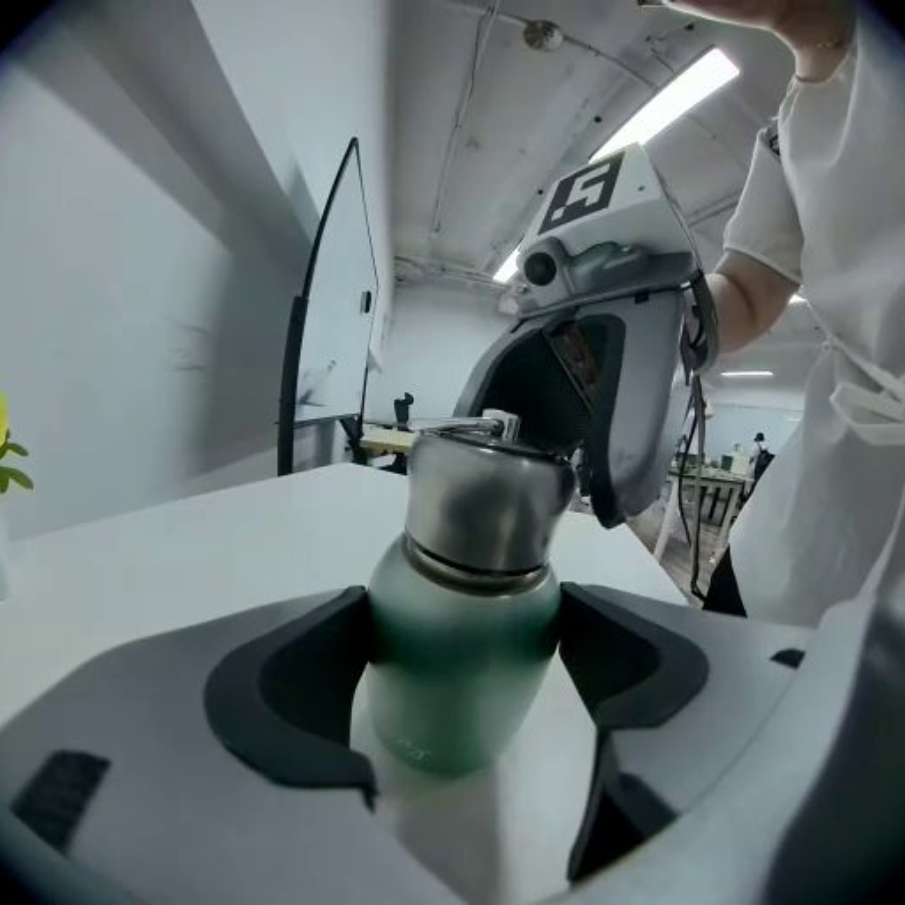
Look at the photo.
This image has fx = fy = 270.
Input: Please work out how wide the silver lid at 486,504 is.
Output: 4.7 cm.
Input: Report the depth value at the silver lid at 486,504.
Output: 7.3 cm.
